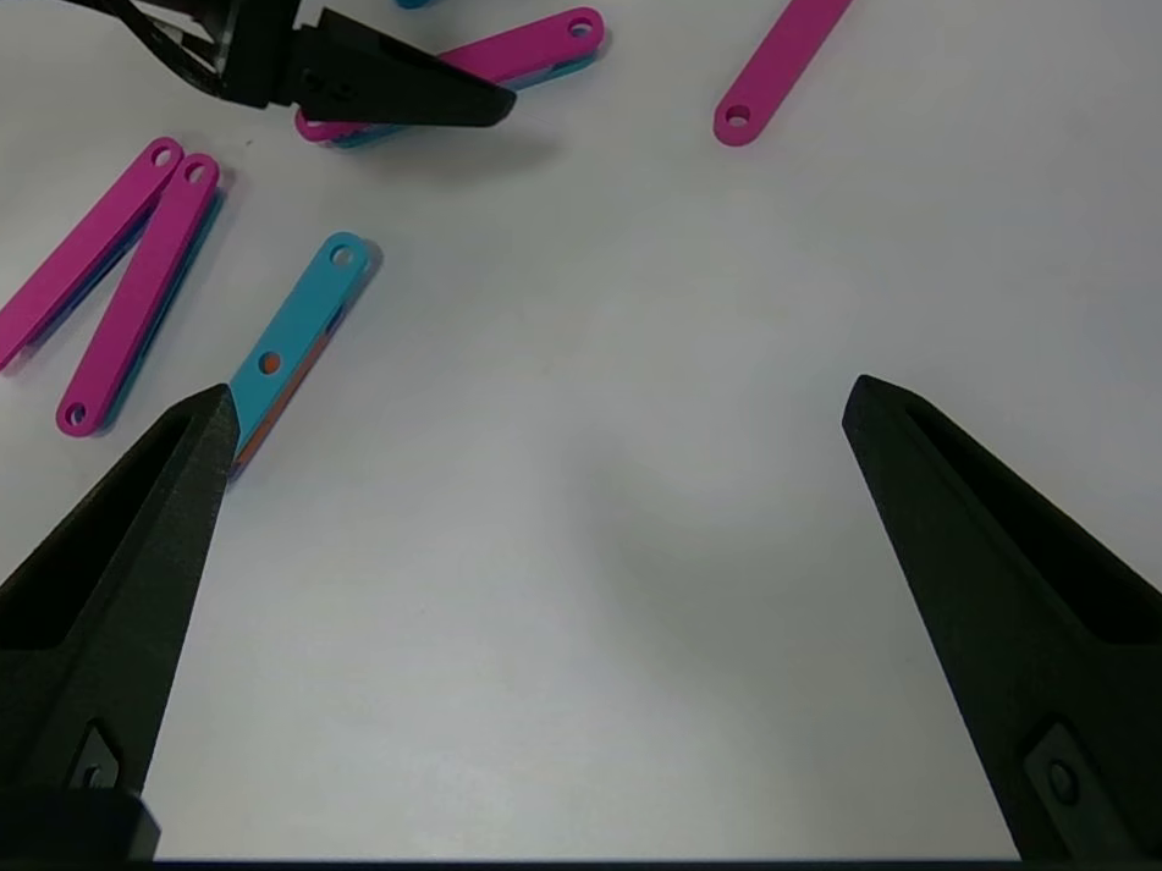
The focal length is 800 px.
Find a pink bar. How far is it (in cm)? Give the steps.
Pixel: (174, 225)
Edge pixels: (71, 435), (208, 156)
Span in the image = sqrt((208 - 71)**2 + (435 - 156)**2) = 311 px
Actual span ~ 13.0 cm
Distance = focal length * actual span / span in the image = 800 * 13.0 / 311 = 33.4 cm
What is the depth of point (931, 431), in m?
0.107
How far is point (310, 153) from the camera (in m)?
0.338
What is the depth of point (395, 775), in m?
0.267
